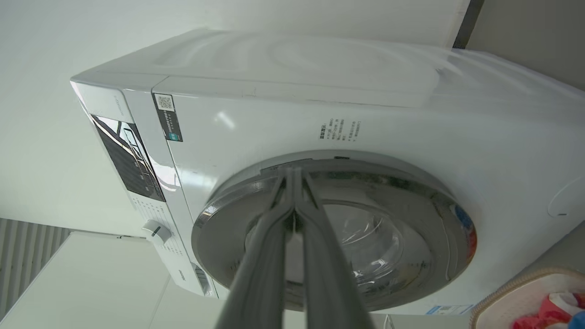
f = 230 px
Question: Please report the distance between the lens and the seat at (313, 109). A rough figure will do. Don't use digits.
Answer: not in the image

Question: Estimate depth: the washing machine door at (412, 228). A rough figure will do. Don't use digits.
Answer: thirty-five centimetres

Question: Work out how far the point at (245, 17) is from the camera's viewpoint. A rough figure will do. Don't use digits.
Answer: seventy-two centimetres

